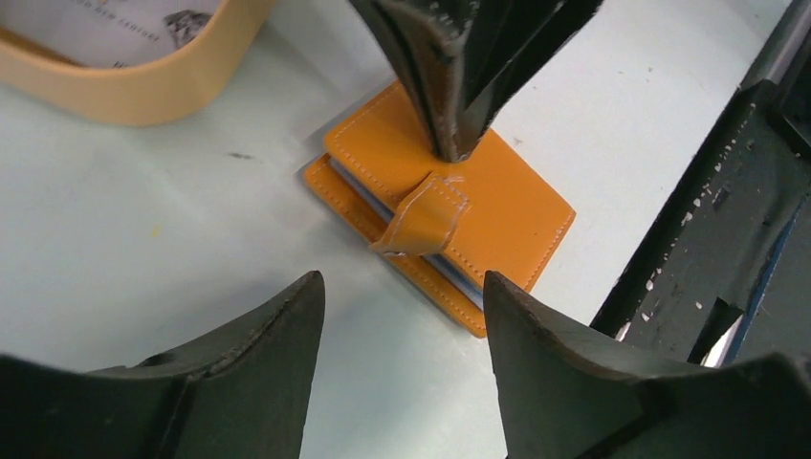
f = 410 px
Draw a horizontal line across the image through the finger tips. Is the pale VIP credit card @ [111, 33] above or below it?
The pale VIP credit card @ [111, 33] appears above the finger tips in the image.
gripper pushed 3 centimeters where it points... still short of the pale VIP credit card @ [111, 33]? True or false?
true
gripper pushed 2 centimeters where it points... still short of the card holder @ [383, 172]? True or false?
true
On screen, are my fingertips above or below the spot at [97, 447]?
The fingertips appear above the spot at [97, 447] in the picture.
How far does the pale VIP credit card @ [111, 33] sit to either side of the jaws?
Roughly 10.9 centimeters left.
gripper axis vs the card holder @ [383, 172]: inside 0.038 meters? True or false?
true
